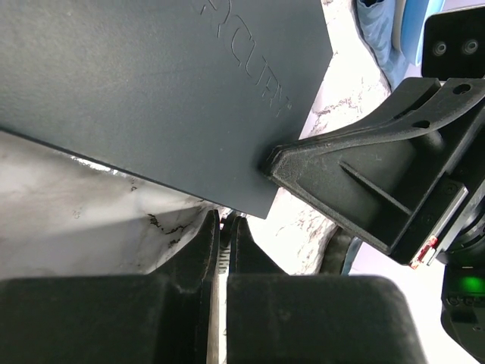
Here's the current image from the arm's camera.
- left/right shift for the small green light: 17.4 cm right
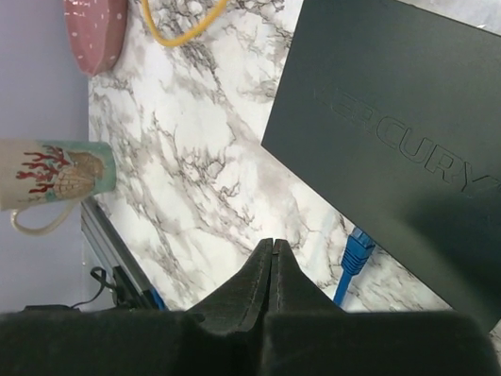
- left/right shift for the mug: 31.0 cm left
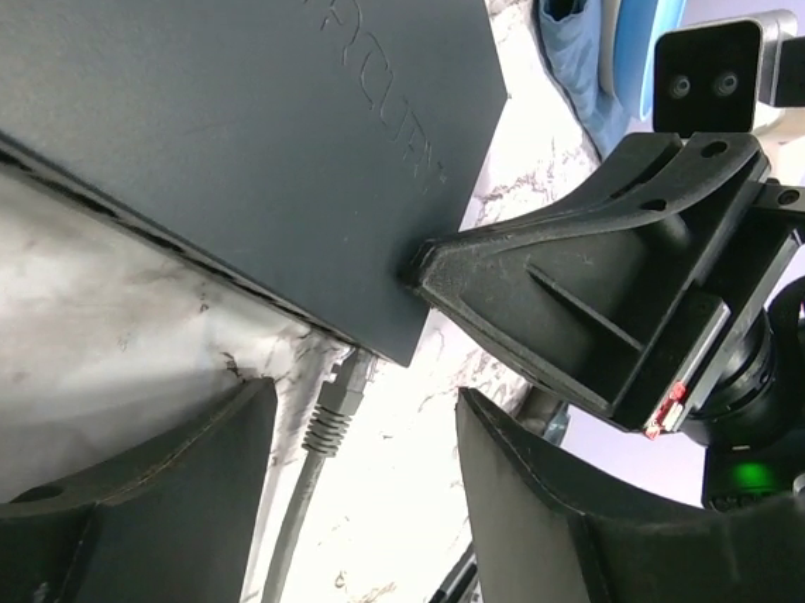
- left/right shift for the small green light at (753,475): 17.3 cm right
